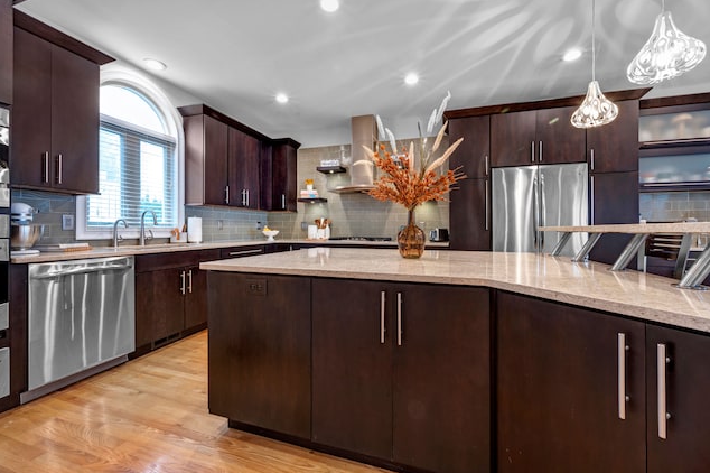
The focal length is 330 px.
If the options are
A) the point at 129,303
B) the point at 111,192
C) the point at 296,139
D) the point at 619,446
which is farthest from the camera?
the point at 296,139

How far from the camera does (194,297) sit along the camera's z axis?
130 inches

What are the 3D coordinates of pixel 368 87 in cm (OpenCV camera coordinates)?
(16, -171, 378)

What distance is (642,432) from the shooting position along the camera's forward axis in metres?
0.82

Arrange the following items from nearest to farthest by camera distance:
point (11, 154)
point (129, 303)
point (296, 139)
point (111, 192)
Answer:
point (11, 154) < point (129, 303) < point (111, 192) < point (296, 139)

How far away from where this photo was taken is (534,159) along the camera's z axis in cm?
371

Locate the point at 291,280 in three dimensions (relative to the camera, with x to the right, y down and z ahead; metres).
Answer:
(-0.30, 0.21, 1.55)

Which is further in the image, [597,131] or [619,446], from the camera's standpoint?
[597,131]

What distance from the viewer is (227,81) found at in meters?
3.59

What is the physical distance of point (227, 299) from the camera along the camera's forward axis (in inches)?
65.2

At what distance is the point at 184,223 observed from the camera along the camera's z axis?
384 cm

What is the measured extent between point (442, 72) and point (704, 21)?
6.66ft

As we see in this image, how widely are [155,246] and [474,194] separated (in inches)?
139

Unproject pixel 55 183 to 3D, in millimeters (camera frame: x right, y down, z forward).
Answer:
(-2165, -383, 2364)

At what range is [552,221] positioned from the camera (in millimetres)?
3617

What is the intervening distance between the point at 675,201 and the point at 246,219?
554 cm

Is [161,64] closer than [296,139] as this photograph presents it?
Yes

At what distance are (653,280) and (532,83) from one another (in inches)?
126

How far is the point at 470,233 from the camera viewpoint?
3.90m

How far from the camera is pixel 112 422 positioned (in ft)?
5.99

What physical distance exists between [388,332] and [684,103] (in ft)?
14.2

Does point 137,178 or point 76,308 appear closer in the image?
point 76,308

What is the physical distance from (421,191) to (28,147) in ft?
8.58
